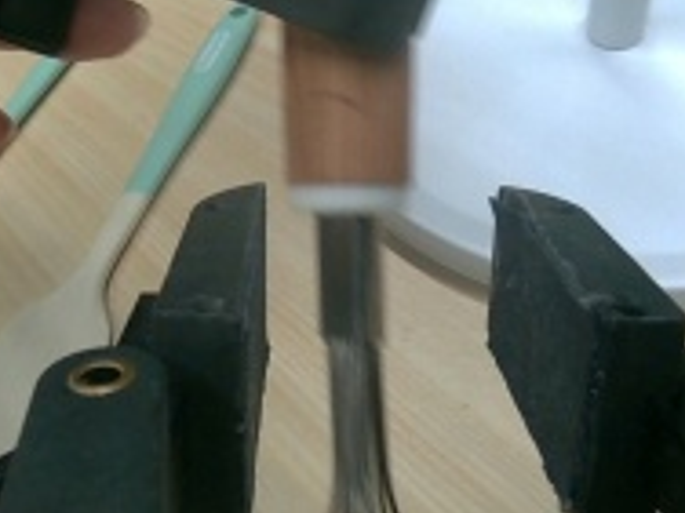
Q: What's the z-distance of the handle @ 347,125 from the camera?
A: 11.6 centimeters
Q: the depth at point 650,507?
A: 8.1 centimeters
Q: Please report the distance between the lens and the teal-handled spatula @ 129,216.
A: 26.2 centimeters
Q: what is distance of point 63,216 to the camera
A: 27.3 centimeters
